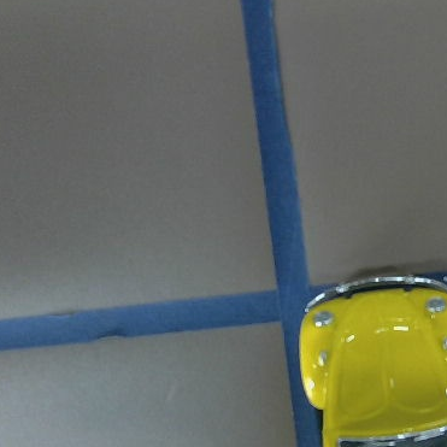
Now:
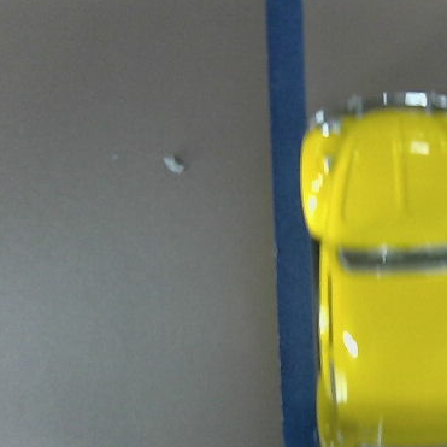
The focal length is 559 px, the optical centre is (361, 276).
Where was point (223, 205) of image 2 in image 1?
out of view
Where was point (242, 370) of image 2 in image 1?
out of view
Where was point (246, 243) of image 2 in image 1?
out of view
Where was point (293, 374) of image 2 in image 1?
out of view
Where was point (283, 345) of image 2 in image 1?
out of view
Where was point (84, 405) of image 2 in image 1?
out of view
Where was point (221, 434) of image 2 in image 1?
out of view
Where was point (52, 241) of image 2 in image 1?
out of view
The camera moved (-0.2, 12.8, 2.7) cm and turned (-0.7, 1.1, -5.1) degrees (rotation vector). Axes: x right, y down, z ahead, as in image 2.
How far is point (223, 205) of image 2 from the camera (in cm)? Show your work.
Same point in image 1: out of view, so can't triangulate
Depth ~ 15.9 cm
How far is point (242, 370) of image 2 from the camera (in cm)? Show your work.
Same point in image 1: out of view, so can't triangulate
Depth ~ 16.4 cm
